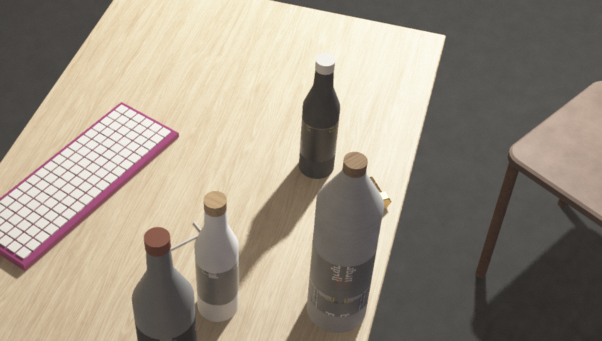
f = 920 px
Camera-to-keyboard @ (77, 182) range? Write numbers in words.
five feet
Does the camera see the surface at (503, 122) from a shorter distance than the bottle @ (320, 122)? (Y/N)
N
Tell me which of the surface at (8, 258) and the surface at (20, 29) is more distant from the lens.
the surface at (20, 29)
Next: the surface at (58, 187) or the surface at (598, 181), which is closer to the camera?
the surface at (58, 187)
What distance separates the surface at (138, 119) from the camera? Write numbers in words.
five feet
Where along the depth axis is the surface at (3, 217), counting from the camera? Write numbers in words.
five feet
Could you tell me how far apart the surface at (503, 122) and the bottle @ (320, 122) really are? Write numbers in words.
five feet
